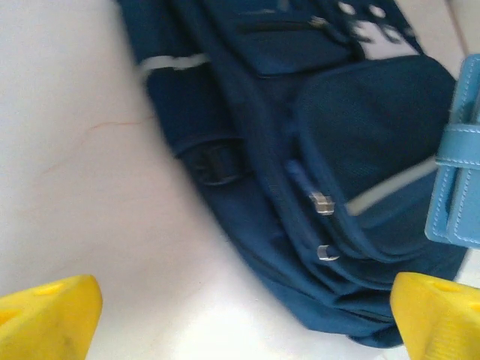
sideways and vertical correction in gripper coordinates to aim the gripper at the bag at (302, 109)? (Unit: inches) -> Move the gripper 1.6 in to the right and 1.0 in up.
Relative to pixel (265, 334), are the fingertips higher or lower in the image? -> In the image, the fingertips appear higher than pixel (265, 334).
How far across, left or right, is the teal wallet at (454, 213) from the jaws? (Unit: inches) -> Just about 4.7 in to the right.
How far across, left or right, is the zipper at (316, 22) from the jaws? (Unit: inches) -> Just about 2.7 in to the right.
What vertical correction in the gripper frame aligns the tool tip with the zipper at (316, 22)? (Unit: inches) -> The gripper should go 3.4 in up.
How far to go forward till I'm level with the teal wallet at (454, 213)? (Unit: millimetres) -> That'd be 72 mm.
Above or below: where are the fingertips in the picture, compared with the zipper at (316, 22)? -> In the picture, the fingertips are below the zipper at (316, 22).
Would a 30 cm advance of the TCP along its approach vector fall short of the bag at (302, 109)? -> No.
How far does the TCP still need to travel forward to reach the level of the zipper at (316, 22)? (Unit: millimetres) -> That'd be 243 mm.
